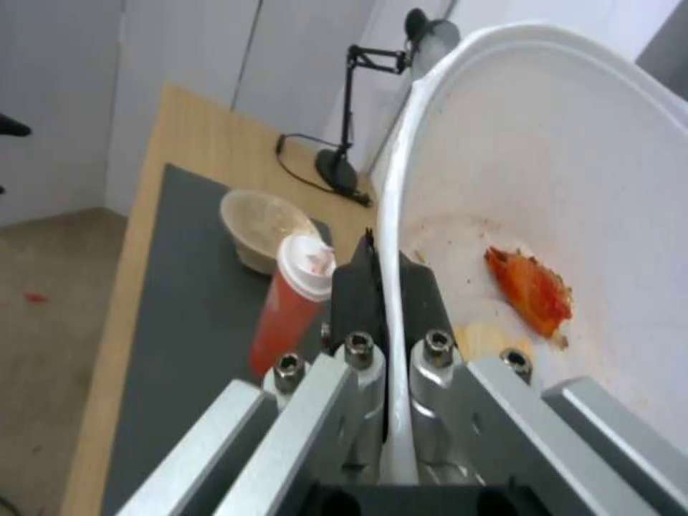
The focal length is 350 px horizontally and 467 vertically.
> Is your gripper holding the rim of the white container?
Yes, it is.
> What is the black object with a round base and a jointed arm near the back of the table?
A desk lamp
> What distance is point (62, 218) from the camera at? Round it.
54 inches
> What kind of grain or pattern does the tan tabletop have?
Wood grain
